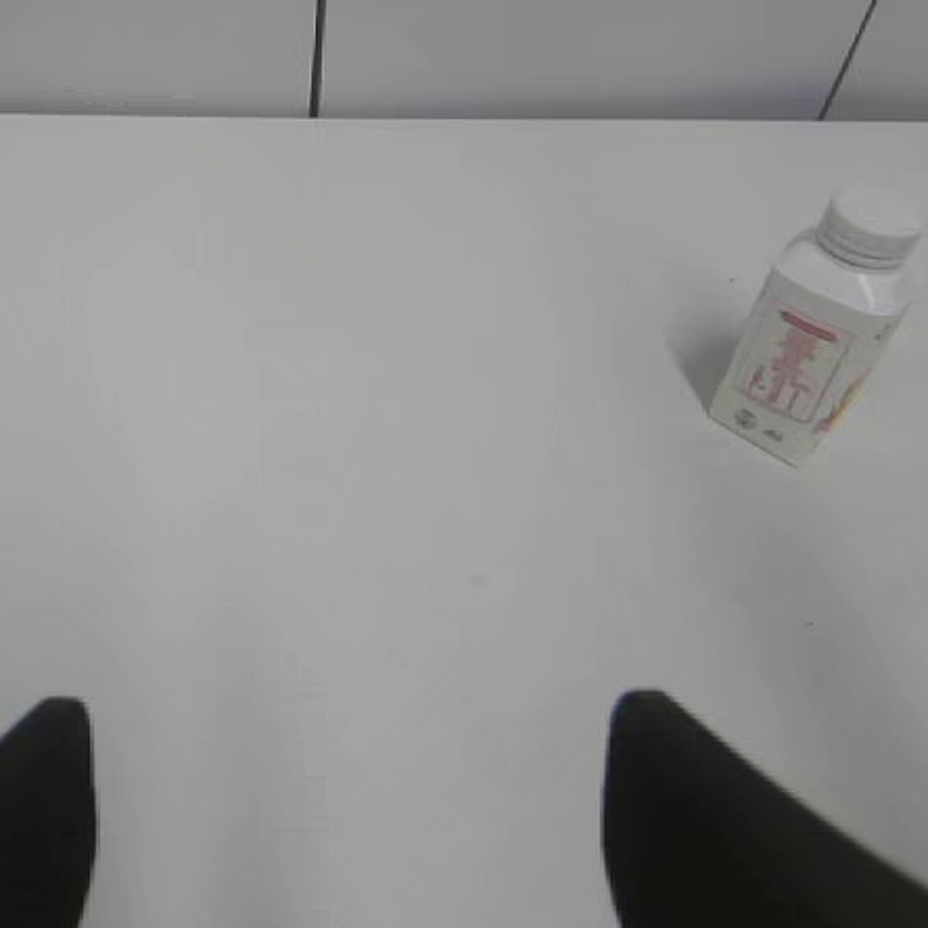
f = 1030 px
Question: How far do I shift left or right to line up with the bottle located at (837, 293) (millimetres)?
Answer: right by 197

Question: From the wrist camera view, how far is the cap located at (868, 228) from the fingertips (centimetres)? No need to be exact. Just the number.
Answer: 37

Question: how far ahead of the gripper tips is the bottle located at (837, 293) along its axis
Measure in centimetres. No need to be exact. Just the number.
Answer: 31

